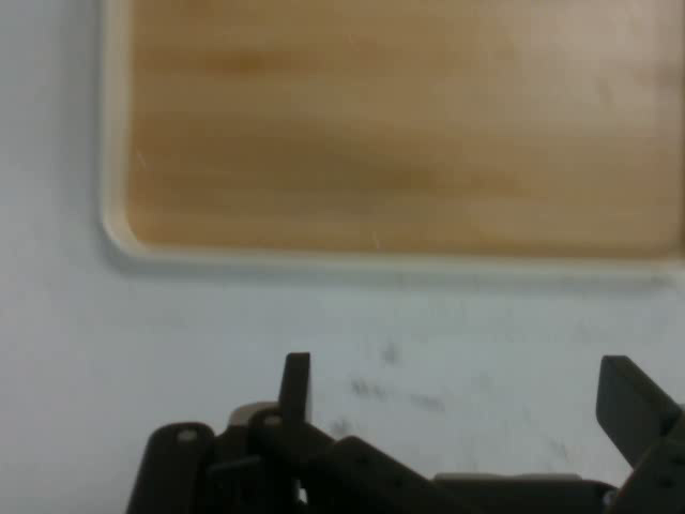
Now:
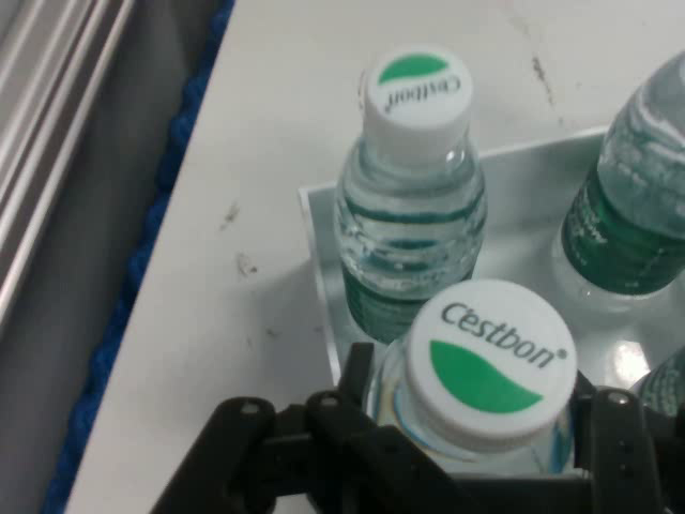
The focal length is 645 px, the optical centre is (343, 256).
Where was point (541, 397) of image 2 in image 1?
out of view
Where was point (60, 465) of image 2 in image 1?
out of view
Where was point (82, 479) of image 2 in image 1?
out of view
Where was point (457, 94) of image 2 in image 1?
out of view
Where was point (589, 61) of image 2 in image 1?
out of view
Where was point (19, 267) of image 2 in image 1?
out of view
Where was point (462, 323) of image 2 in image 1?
out of view
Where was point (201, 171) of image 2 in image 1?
out of view
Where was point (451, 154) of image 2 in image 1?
out of view
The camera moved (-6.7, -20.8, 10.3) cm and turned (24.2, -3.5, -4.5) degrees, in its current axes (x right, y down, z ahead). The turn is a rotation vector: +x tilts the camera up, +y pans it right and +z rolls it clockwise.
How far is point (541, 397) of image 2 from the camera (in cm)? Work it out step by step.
Match in image 1: out of view, so can't triangulate
Depth ≈ 13.1 cm
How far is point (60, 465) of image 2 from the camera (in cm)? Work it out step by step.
Match in image 1: out of view, so can't triangulate
Depth ≈ 56.6 cm
